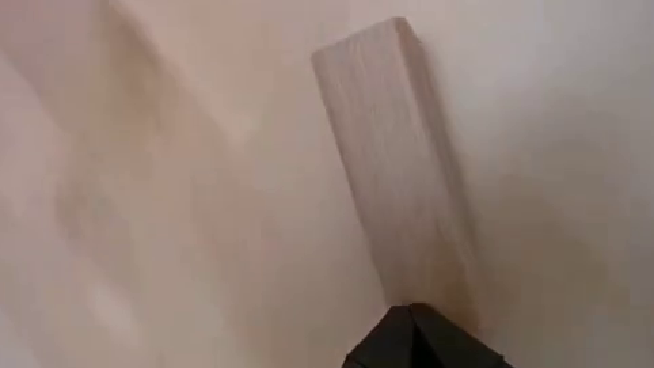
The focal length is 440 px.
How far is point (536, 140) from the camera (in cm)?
9.9
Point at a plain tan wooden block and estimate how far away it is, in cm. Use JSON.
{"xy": [371, 68], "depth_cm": 9.8}
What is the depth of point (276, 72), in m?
0.114
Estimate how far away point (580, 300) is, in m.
0.103
